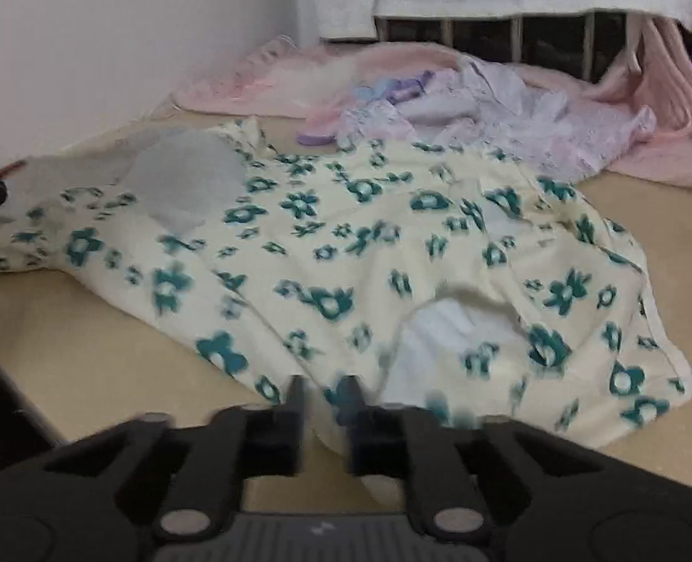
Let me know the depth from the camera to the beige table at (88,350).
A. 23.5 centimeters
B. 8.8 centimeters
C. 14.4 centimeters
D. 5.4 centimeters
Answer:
A
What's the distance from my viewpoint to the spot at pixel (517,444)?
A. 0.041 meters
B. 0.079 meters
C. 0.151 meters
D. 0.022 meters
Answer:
B
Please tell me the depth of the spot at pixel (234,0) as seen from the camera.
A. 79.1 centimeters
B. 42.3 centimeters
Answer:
A
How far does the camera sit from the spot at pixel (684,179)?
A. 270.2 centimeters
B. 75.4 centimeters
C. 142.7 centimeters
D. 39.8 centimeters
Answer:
D
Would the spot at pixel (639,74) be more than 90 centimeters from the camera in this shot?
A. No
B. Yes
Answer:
A
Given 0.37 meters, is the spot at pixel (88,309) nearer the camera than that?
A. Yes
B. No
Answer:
A
